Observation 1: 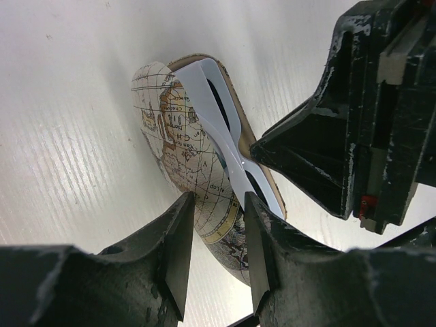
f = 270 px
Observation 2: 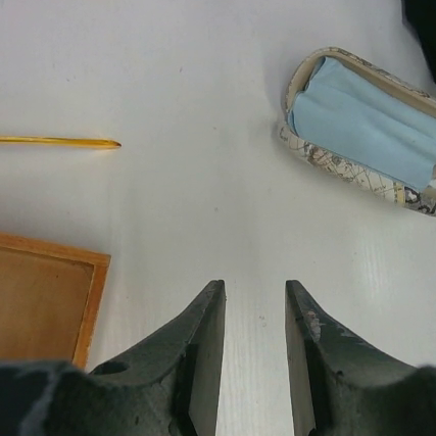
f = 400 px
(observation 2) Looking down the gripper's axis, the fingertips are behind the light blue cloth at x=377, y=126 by 17 centimeters.
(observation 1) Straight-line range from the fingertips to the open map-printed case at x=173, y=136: 4 centimeters.
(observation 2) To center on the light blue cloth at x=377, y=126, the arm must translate right.
